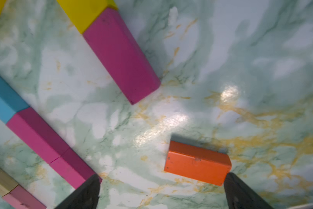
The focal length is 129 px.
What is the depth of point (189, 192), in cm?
16.3
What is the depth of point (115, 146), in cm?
15.0
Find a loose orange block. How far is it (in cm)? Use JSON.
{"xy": [197, 166], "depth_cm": 12.5}
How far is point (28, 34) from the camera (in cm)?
11.5
